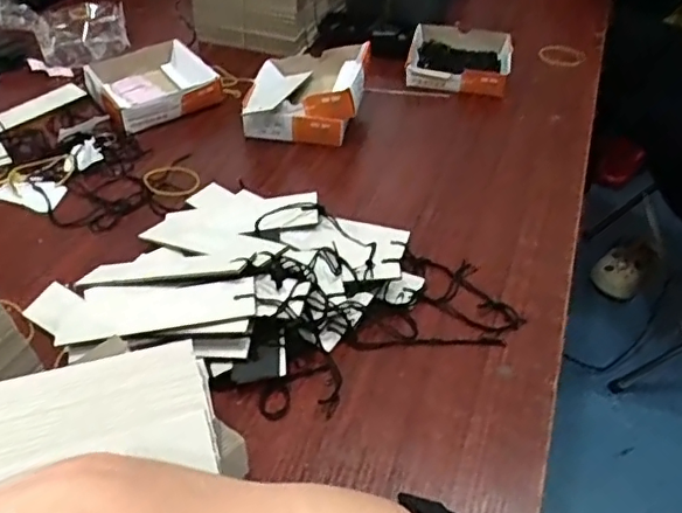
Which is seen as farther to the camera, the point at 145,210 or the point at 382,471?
the point at 145,210

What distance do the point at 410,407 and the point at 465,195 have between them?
24.0cm

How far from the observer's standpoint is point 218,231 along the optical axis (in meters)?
0.511

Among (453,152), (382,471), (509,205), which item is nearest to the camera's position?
(382,471)

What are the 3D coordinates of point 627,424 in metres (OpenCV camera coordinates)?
(0.567, 0.333, 1.290)

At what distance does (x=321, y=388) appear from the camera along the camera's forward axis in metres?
0.437

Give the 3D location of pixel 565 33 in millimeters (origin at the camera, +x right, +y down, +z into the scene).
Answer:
(338, -335, 981)

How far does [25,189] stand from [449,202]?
375 millimetres

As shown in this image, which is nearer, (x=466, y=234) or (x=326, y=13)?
(x=466, y=234)

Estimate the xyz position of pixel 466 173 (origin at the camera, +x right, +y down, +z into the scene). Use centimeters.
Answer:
(11.9, -7.8, 61.8)

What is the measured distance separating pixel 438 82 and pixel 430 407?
1.433 feet

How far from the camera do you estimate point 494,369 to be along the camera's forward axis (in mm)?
455

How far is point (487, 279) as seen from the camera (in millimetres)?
519

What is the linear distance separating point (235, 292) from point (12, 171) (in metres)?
0.298

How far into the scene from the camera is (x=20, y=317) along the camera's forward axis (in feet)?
1.543

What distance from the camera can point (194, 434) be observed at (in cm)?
31.8

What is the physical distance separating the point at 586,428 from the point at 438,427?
1.062 m

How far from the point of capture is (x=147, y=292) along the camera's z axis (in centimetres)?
43.9

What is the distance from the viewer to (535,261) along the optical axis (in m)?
0.544

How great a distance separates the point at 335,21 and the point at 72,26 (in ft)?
1.058

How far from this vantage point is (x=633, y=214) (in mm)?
1647

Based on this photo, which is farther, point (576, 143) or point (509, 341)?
point (576, 143)

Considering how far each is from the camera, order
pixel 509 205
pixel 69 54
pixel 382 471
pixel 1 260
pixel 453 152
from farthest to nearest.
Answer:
1. pixel 69 54
2. pixel 453 152
3. pixel 509 205
4. pixel 1 260
5. pixel 382 471
